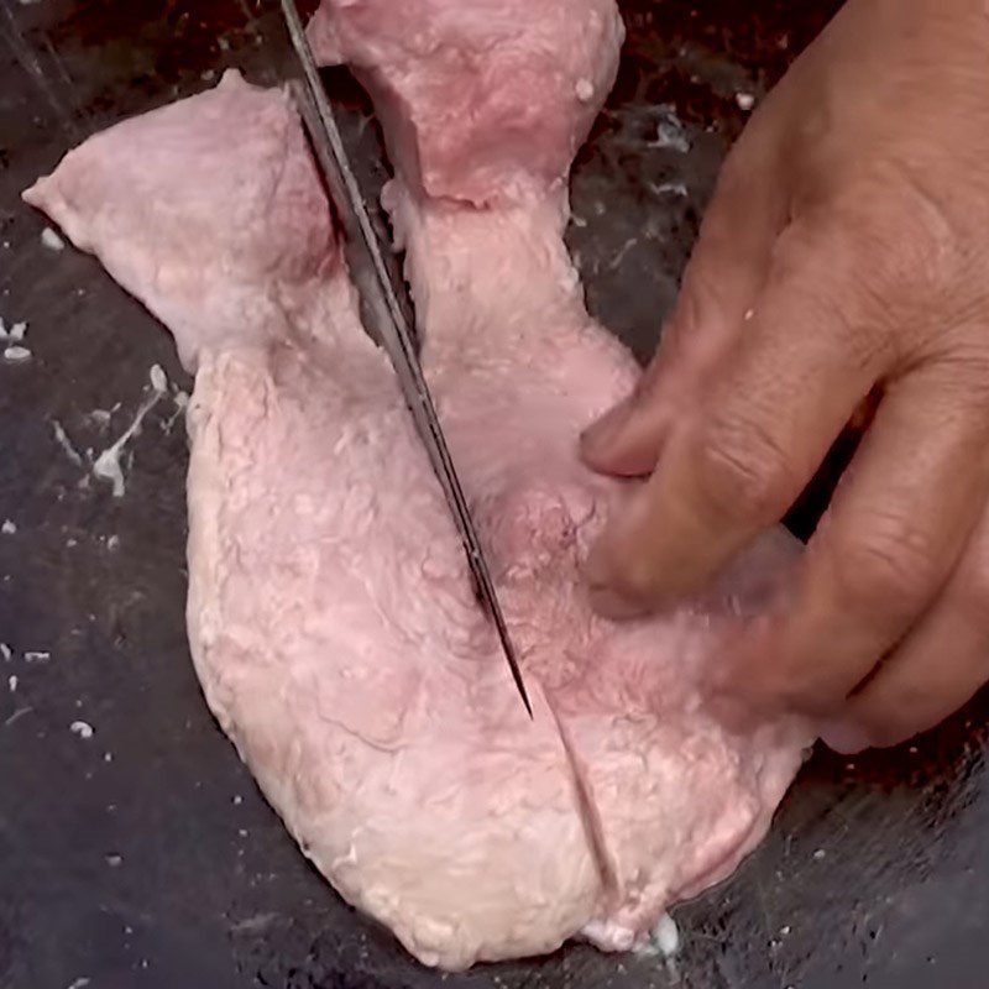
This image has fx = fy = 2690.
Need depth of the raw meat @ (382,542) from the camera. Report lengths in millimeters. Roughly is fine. The camera is 444 millimetres from the raw meat @ (382,542).
